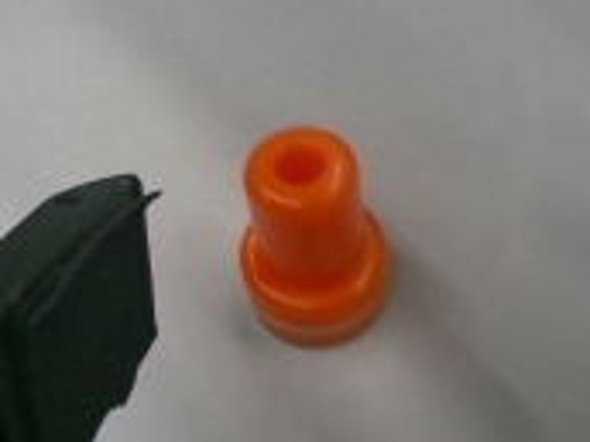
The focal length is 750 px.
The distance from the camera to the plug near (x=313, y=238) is 11.4 cm.
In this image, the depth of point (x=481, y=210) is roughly 14.9 cm.
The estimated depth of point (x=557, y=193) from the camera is 15.0 cm.
